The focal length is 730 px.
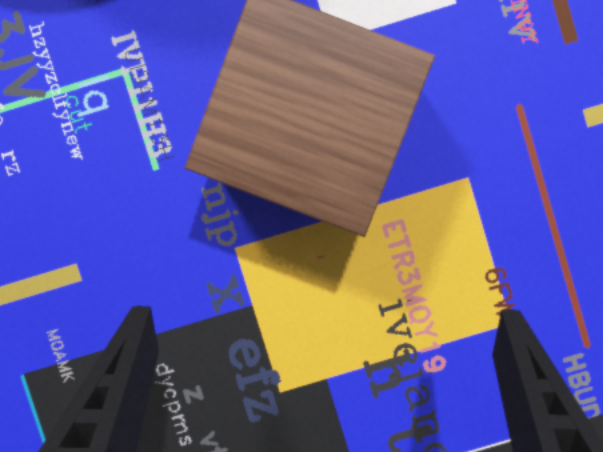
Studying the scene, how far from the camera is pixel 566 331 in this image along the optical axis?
196mm

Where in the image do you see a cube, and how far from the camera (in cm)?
(308, 111), 15.1 cm

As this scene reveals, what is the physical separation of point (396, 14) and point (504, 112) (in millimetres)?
38

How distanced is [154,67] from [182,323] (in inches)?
2.69

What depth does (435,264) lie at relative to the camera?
19.5cm

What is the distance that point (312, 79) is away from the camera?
150mm

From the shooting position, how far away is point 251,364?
0.653 ft

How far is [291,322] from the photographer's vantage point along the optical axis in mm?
197

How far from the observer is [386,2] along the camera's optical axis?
18.8 cm

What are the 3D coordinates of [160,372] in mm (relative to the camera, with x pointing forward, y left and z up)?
(200, 38, -39)

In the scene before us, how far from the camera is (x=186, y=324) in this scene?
0.198 metres

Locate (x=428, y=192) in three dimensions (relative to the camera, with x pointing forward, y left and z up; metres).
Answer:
(0.193, -0.034, 0.009)

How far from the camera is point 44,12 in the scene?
0.190 metres
